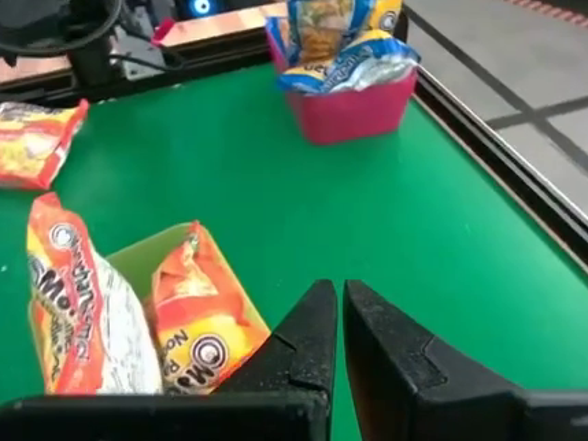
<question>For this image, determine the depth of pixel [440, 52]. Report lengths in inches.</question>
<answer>approx. 88.0 in</answer>
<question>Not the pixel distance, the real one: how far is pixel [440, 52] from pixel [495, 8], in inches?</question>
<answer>approx. 24.5 in</answer>
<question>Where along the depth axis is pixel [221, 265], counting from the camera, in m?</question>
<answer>approx. 0.303 m</answer>
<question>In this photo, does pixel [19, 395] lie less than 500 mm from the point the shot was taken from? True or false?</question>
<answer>true</answer>
